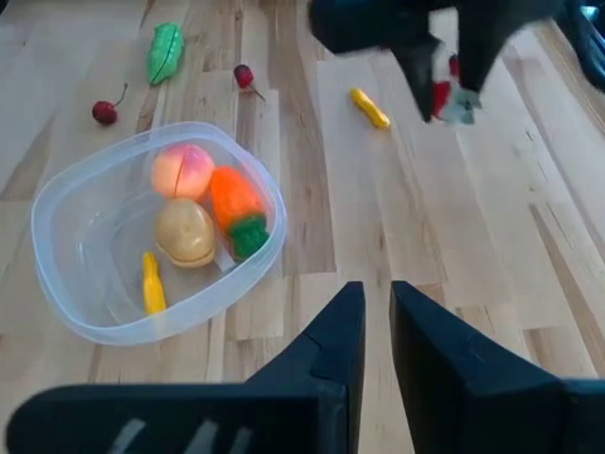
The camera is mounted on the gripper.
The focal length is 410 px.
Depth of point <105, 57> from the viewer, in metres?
Somewhere near 0.511 m.
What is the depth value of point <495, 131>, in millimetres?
It's roughly 405 mm from the lens.
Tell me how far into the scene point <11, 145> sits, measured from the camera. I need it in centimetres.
43.6 cm from the camera.
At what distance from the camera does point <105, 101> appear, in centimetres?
Depth: 44.0 cm.
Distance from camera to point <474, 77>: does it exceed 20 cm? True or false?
True
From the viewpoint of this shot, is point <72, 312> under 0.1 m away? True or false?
False
